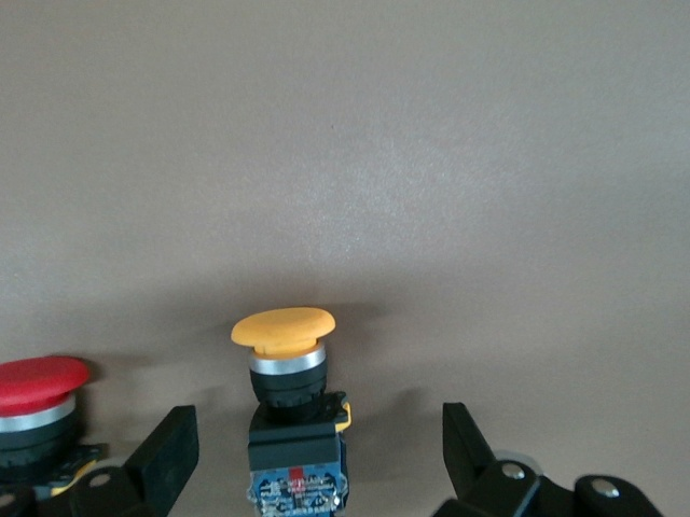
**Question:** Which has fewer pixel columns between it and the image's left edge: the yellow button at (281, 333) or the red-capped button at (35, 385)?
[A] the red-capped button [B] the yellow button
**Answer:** [A]

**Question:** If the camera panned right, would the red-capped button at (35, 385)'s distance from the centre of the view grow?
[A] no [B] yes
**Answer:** [B]

